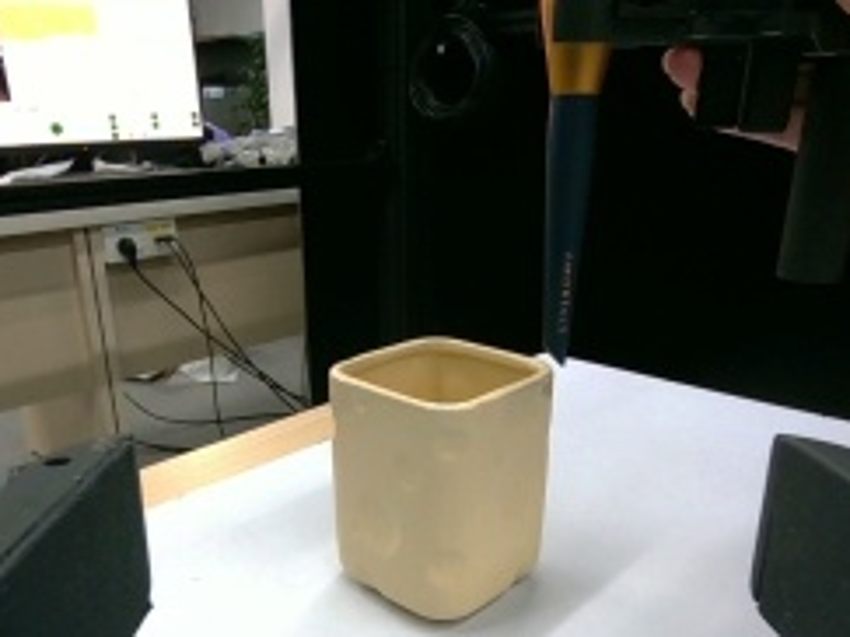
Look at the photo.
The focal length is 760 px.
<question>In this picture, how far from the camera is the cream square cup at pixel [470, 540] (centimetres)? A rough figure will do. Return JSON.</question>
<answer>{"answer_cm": 32}</answer>
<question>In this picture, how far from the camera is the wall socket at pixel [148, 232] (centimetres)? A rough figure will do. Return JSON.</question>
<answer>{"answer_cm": 154}</answer>
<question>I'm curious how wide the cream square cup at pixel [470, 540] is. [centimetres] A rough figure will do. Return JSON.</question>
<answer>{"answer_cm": 10}</answer>
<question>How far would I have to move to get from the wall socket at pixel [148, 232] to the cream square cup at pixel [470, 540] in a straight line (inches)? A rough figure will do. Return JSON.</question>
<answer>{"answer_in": 55}</answer>
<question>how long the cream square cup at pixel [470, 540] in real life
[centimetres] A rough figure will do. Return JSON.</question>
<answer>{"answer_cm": 14}</answer>
